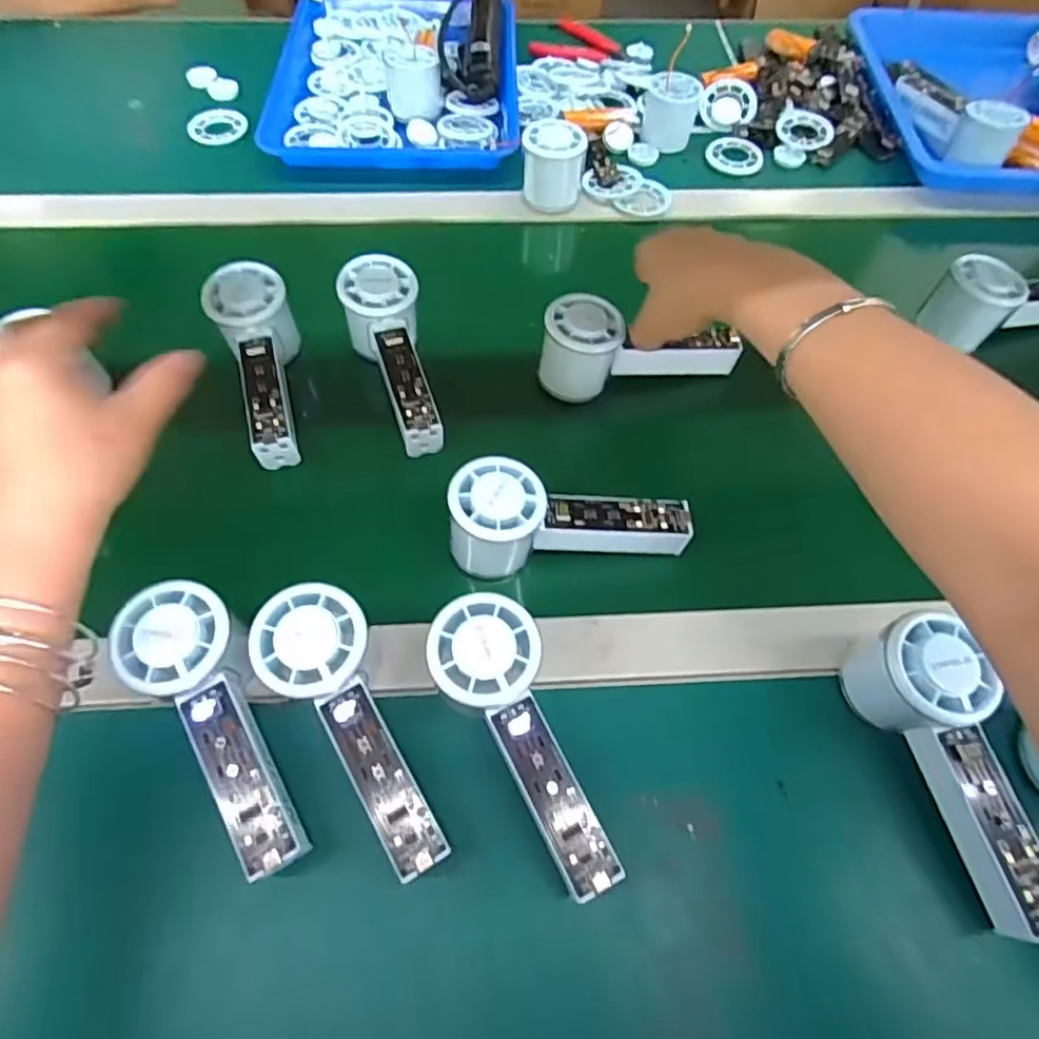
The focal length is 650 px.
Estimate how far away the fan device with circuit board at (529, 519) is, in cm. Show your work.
Edge pixels: (450, 538), (689, 505)
Real size: about 15.3 cm
Size in pixels = sqrt((689 - 450)^2 + (538 - 505)^2) = 241 px
Depth = focal length * real size / size in pixels = 650 * 15.3 / 241 = 41.3 cm
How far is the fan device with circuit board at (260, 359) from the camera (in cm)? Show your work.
Edge pixels: (230, 263), (298, 465)
Real size: about 15.5 cm
Size in pixels = sqrt((298 - 230)^2 + (465 - 263)^2) = 213 px
Depth = focal length * real size / size in pixels = 650 * 15.5 / 213 = 47.3 cm
